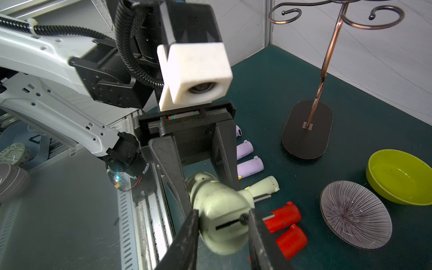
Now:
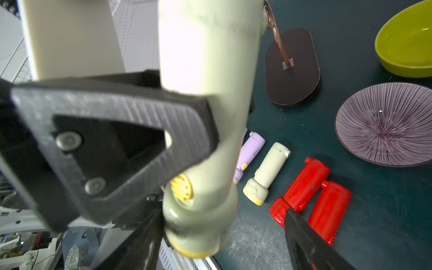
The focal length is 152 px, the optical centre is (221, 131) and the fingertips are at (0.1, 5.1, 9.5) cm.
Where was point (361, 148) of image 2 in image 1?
[328, 217]
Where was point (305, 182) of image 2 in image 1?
[281, 217]
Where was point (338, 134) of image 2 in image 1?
[320, 200]
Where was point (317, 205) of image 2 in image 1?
[282, 237]
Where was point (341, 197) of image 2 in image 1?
[300, 241]
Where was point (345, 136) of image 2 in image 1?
[323, 204]
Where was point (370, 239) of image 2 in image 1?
out of view
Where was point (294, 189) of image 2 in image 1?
[271, 217]
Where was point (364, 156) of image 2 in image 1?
[329, 224]
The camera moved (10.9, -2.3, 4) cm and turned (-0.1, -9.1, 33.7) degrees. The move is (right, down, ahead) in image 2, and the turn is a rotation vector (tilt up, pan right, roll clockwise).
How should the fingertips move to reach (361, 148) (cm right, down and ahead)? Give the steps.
Match in image 1: (328, 217)
Lens distortion: small, but non-square pixels can throw off triangulation
Depth by eye ≈ 23.7 cm
Right of the camera ≈ 21.8 cm
Down from the camera ≈ 2.5 cm
Offset = (right, down, depth) − fingertips = (21.8, 2.5, 23.7) − (0.1, 5.1, 9.5) = (21.7, -2.6, 14.2) cm
Is that point where the fingertips would close? no
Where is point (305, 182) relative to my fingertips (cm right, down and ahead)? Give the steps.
Match in image 1: (281, 217)
Lens distortion: small, but non-square pixels can throw off triangulation
Depth by eye ≈ 25.8 cm
Right of the camera ≈ 14.3 cm
Down from the camera ≈ 8.0 cm
Offset = (right, down, depth) − fingertips = (14.3, 8.0, 25.8) − (0.1, 5.1, 9.5) = (14.2, 2.9, 16.3) cm
Is that point where the fingertips would close? no
